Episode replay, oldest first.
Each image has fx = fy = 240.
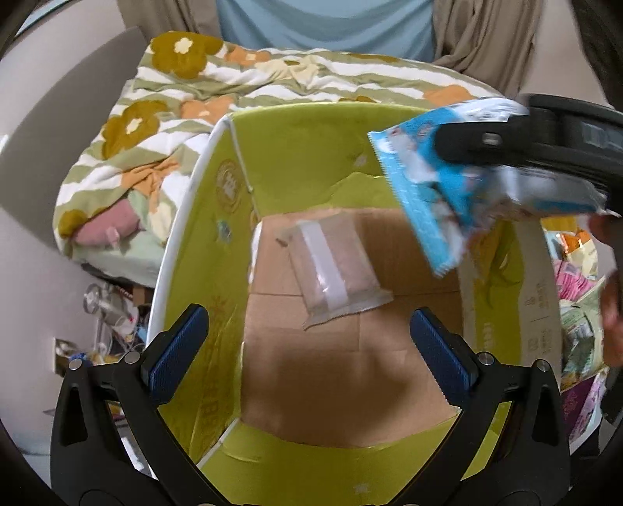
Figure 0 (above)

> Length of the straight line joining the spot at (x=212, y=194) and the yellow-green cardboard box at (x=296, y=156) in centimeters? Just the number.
8.9
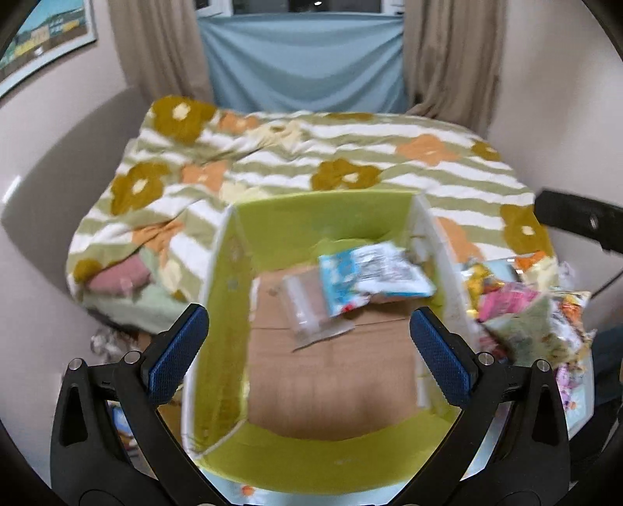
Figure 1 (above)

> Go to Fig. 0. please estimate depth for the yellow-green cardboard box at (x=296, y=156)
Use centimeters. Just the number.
21.6
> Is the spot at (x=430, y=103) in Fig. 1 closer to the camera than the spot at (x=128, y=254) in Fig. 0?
No.
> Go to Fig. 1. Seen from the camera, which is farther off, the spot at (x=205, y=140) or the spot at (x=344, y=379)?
spot at (x=205, y=140)
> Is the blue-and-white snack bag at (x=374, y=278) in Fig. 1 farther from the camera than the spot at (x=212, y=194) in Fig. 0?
Yes.
